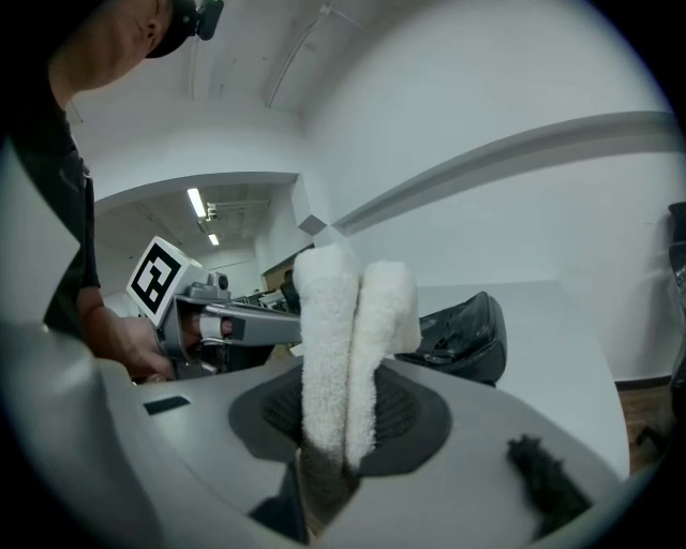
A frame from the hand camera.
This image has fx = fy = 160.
The cloth at (344, 344) lies at roughly 6.1 cm from the camera.
From the lens, the backpack at (466, 338) is about 28.8 cm away.
In this photo, of the spot at (446, 187) and the spot at (222, 205), the more distant one is the spot at (222, 205).
The spot at (487, 351) sits 23.0 cm from the camera.
